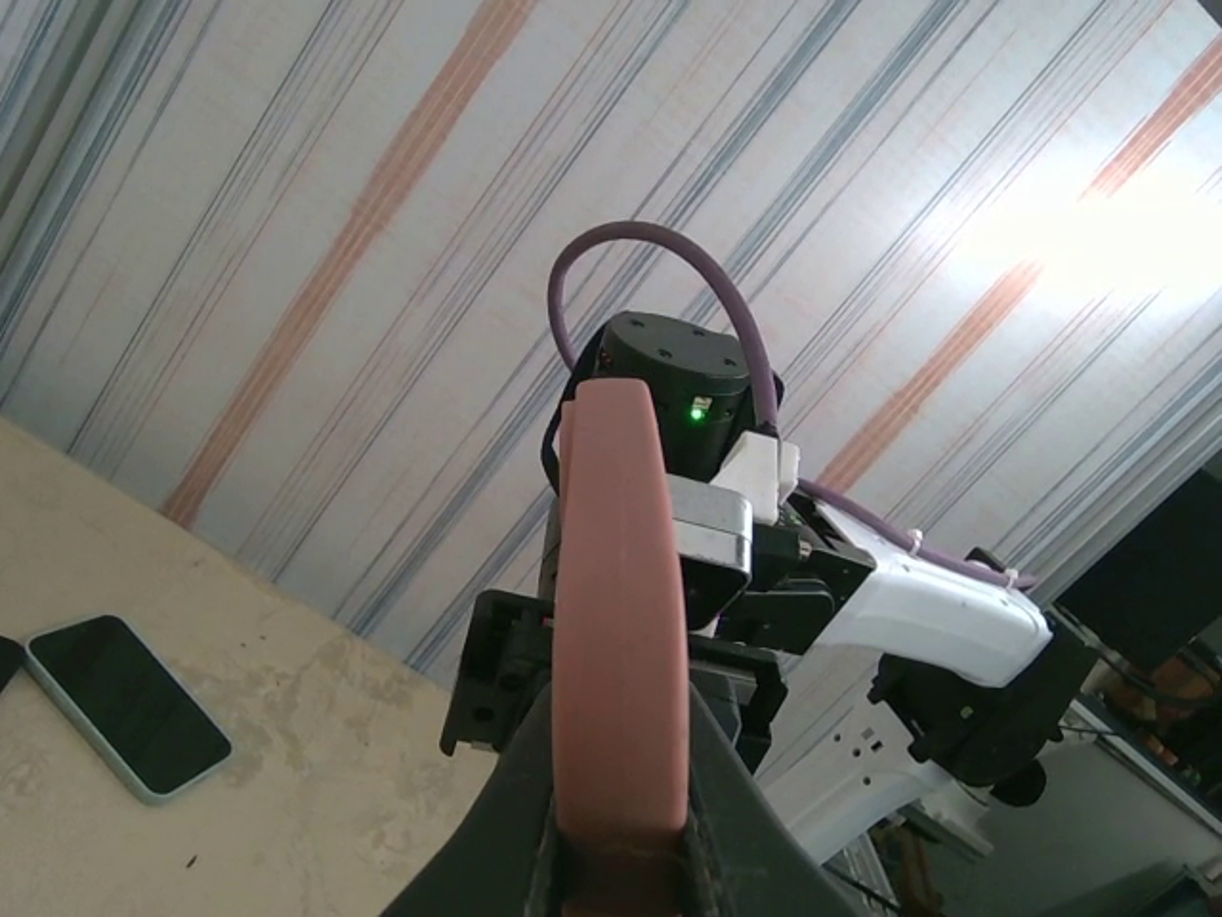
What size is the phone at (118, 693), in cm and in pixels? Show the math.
Actual span: about 14.7 cm
Edge pixels: (62, 629), (195, 782)
Span in pixels = sqrt((195 - 62)^2 + (782 - 629)^2) = 203 px
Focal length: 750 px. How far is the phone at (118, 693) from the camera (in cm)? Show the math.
Distance from the camera = focal length * actual span / span in pixels = 750 * 14.7 / 203 = 54.3 cm
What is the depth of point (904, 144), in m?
0.678
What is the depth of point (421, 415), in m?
0.746
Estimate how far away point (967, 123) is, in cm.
67.3
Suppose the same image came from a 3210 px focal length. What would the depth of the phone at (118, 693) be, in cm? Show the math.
Distance from the camera = focal length * actual span / span in pixels = 3210 * 14.7 / 203 = 232.4 cm
